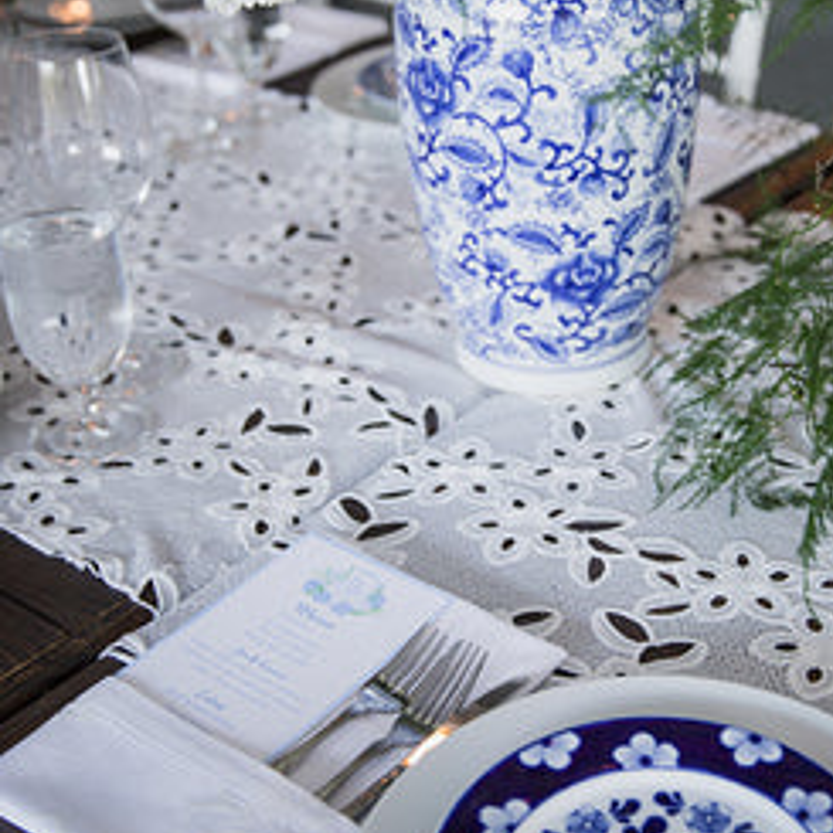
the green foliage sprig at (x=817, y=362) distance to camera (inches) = 43.2
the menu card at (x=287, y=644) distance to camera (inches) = 40.0
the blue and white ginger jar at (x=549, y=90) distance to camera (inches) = 44.8
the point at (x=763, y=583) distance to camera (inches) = 42.2
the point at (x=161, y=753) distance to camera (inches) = 37.5
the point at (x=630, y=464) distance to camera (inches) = 46.1
